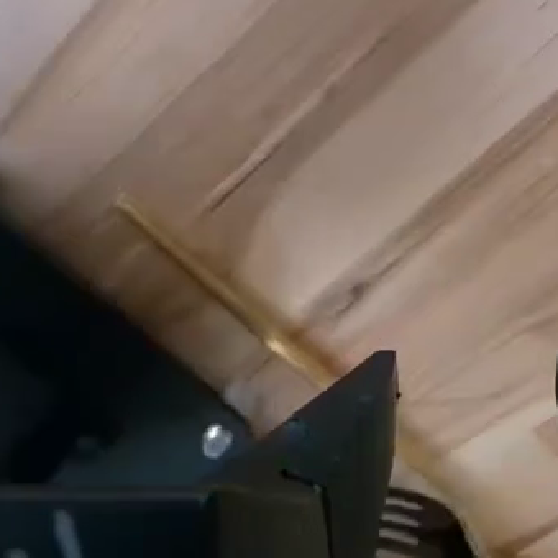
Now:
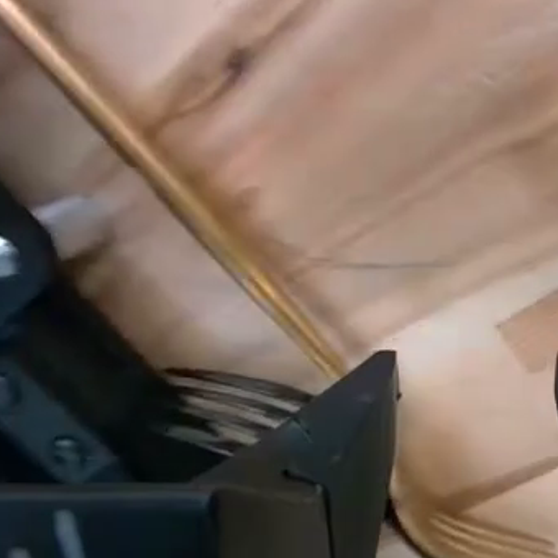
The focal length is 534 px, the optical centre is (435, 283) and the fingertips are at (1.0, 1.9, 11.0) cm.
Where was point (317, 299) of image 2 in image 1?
[413, 427]
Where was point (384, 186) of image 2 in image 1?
[456, 353]
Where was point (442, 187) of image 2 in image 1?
[493, 351]
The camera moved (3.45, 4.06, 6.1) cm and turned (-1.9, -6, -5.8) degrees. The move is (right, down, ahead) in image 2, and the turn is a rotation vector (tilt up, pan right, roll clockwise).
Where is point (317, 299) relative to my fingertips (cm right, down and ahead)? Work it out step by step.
In image 1: (413, 427)
Lens distortion: small
With the camera's turn undone = (413, 427) rotated by (1.9, 6, 5.8) degrees = (455, 408)
Shift in x = 455 - 317 = 138 px
Pixels from centre = 455 - 435 = 20 px
Depth = (focal length * move right - pixels from centre * move ahead) / shift = (534 * 3.45 - 20 * 6.1) / 138 = (1842.3 - 122) / 138 = 1720.3 / 138 = 12.5 cm
Right of the camera = (x - centre x) * depth / focal length = (317 - 435) * 12.5 / 534 = -2.8 cm
Down from the camera = (y - centre y) * depth / focal length = (299 - 283) * 12.5 / 534 = 0.4 cm
From the fingertips = (right, down, depth) - fingertips = (-2.8, 0.4, 12.5) - (1.0, 1.9, 11.0) = (-3.8, -1.5, 1.5) cm
If I closed now, would that point be between the fingertips? no
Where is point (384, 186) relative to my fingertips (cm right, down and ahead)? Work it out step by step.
In image 1: (456, 353)
Lens distortion: small
With the camera's turn undone = (456, 353) rotated by (1.9, 6, 5.8) degrees = (506, 340)
Shift in y = 340 - 186 = 154 px
Pixels from centre = 340 - 283 = 57 px
Depth = (focal length * move down - pixels from centre * move ahead) / shift = (534 * 4.06 - 57 * 6.1) / 154 = (2168.04 - 347.7) / 154 = 1820.34 / 154 = 11.8 cm
Right of the camera = (x - centre x) * depth / focal length = (384 - 435) * 11.8 / 534 = -1.1 cm
Down from the camera = (y - centre y) * depth / focal length = (186 - 283) * 11.8 / 534 = -2.1 cm
From the fingertips = (right, down, depth) - fingertips = (-1.1, -2.1, 11.8) - (1.0, 1.9, 11.0) = (-2.1, -4.0, 0.8) cm
If I closed now, would that point be between the fingertips? no
